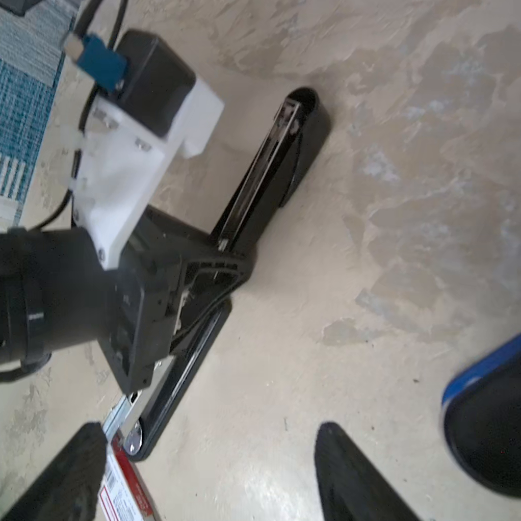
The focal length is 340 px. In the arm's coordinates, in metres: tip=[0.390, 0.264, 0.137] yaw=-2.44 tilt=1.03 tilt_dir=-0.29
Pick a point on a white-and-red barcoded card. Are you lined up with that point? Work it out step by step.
White-and-red barcoded card: at (122, 499)
Where the gripper would land if it went straight down: (361, 411)
Gap right in the picture ≈ -0.194 m
Gap up in the picture ≈ -0.069 m
Picture right, in the arm's axes = (cos(yaw), sin(yaw)) = (cos(-2.44), sin(-2.44)) = (-0.764, -0.645)
Picture up, in the arm's axes = (-sin(yaw), cos(yaw)) = (0.645, -0.764)
Move = gap right × picture right + gap up × picture up = -0.194 × (-0.764, -0.645) + (-0.069) × (0.645, -0.764) = (0.104, 0.178) m
New position = tip + move = (0.390, 0.264) + (0.104, 0.178) = (0.494, 0.442) m
Length of the move = √(0.104² + 0.178²) = 0.206 m
Lined up (within 0.02 m)? 0.206 ≥ 0.02, so no
